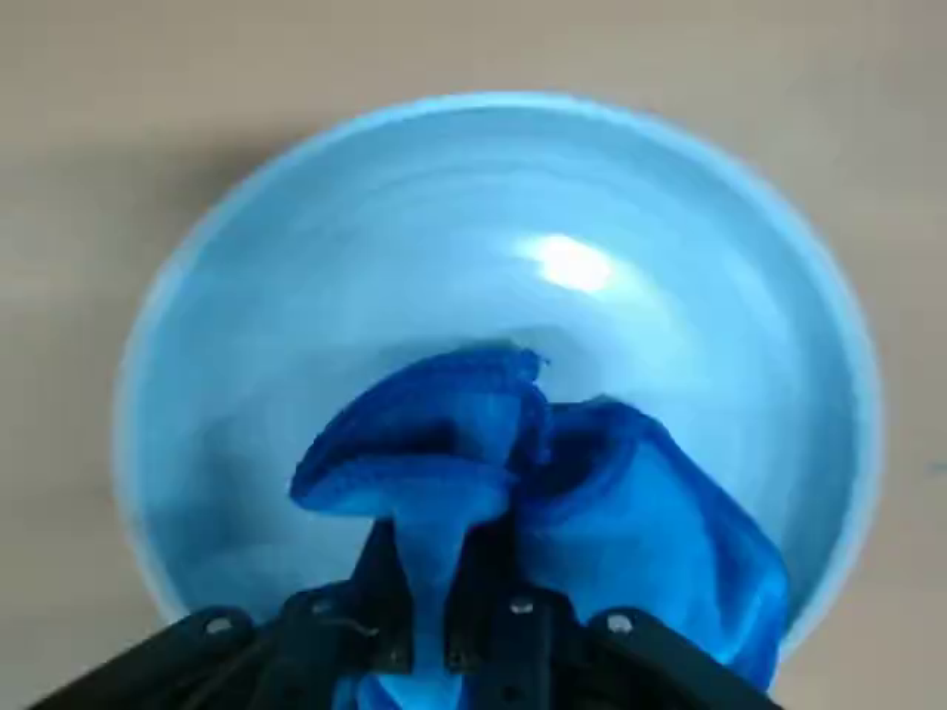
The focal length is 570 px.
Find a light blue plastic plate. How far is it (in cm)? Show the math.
Position in the image: (567, 228)
Edges: (129, 344), (877, 383)
Apparent span = √((877 - 129)² + (383 - 344)²) = 749 px
True span ≈ 18.5 cm
Distance from the camera = focal length × true span / apparent span = 570 × 18.5 / 749 = 14.1 cm
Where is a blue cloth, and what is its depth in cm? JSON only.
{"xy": [455, 443], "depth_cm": 14.0}
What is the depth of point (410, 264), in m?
0.153
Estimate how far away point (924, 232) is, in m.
0.159
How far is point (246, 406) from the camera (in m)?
0.162
